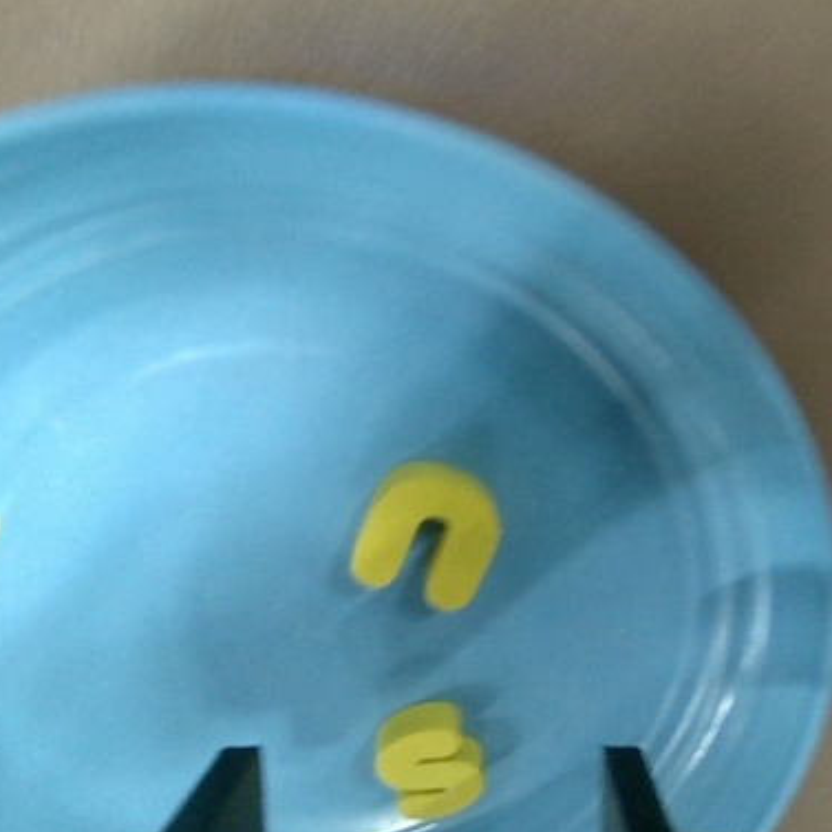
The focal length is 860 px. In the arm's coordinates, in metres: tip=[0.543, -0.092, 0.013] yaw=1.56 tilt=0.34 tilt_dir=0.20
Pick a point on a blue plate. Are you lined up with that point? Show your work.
Blue plate: at (113, 347)
Going straight down, the gripper lands at: (431, 753)
Offset right in the image ≈ -0.048 m
Offset up in the image ≈ 0.084 m
Image right, in the arm's axes = (cos(yaw), sin(yaw)) = (cos(1.56), sin(1.56)) = (0.011, 1.000)
Image up, in the arm's axes = (-sin(yaw), cos(yaw)) = (-1.000, 0.011)
Move = offset right × image right + offset up × image up = -0.048 × (0.011, 1.000) + 0.084 × (-1.000, 0.011) = (-0.085, -0.047) m
New position = tip + move = (0.543, -0.092) + (-0.085, -0.047) = (0.458, -0.139) m
Distance to move = √((-0.085)² + (-0.047)²) = 0.097 m
Lined up (within 0.02 m)? 0.097 ≥ 0.02, so no
